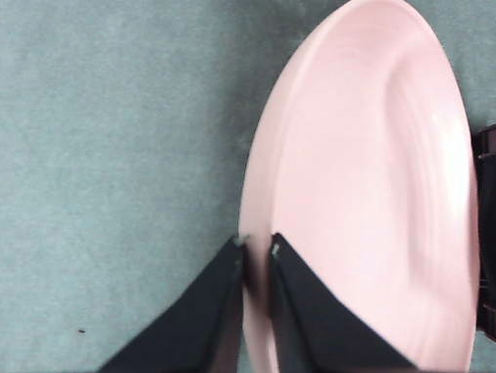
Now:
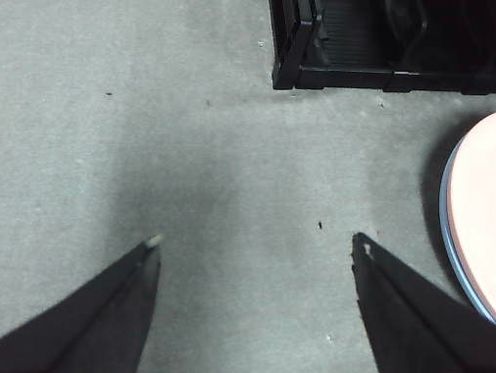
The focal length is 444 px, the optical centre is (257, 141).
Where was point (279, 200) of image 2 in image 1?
out of view
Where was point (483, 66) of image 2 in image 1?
out of view
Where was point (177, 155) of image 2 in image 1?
out of view
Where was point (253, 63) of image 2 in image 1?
hidden
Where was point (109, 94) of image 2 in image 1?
[80, 330]
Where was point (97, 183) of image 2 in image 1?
out of view
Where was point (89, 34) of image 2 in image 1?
[61, 237]
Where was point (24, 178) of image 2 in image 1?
out of view
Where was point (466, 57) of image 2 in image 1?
out of view
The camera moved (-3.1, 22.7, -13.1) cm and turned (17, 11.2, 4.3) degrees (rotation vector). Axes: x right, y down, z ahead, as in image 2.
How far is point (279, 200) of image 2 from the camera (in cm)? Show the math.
Same point in image 1: out of view, so can't triangulate
Depth ≈ 31.8 cm
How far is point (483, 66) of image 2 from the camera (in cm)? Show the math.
Same point in image 1: out of view, so can't triangulate
Depth ≈ 37.1 cm
